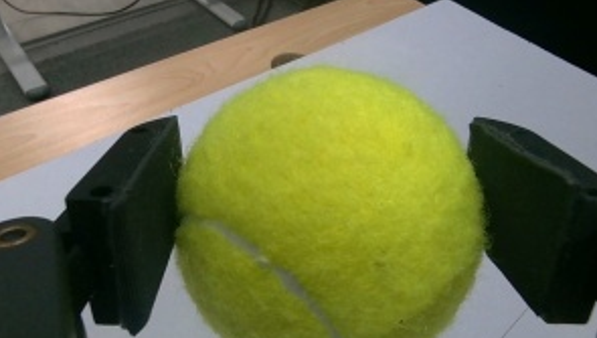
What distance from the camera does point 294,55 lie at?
1.649 ft

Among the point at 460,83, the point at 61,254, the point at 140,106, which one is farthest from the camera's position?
the point at 460,83

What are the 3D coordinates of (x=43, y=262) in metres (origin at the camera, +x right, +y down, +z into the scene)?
(-0.039, 0.014, 0.066)

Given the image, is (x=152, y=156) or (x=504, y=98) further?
(x=504, y=98)

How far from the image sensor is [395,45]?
0.496m

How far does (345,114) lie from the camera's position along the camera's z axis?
0.089 m

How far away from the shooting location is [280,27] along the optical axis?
1.786 feet

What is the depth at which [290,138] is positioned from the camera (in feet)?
0.284

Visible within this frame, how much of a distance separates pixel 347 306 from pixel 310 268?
10 mm

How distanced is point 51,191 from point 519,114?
1.363 feet

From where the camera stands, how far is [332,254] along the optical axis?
0.081 m

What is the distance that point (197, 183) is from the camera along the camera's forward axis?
0.313ft

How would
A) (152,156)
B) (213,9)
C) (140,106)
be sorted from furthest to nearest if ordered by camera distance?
(213,9) → (140,106) → (152,156)

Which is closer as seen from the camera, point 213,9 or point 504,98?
point 504,98

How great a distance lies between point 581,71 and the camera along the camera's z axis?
50.0cm

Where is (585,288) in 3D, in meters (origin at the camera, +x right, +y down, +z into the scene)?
(0.054, 0.022, 0.081)

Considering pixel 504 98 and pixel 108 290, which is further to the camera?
pixel 504 98

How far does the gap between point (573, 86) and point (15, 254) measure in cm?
54.4

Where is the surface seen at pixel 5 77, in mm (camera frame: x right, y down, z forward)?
(-993, -308, 1481)

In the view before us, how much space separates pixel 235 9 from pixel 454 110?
1681mm

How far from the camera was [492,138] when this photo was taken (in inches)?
3.94

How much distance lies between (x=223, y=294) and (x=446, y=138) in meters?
0.058

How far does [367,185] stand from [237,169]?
26 mm
